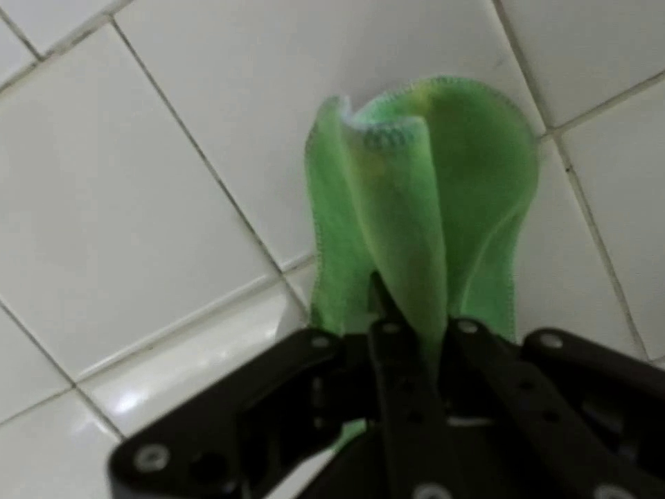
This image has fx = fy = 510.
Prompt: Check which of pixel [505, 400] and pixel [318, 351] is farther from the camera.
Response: pixel [318, 351]

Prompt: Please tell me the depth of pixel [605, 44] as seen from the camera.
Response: roughly 17.0 centimeters

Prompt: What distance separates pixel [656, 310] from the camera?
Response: roughly 21.0 centimeters

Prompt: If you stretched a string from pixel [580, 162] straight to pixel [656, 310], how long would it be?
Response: roughly 7.3 centimeters

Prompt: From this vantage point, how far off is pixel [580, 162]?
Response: roughly 18.6 centimeters

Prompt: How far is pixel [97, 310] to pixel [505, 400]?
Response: roughly 17.3 centimeters

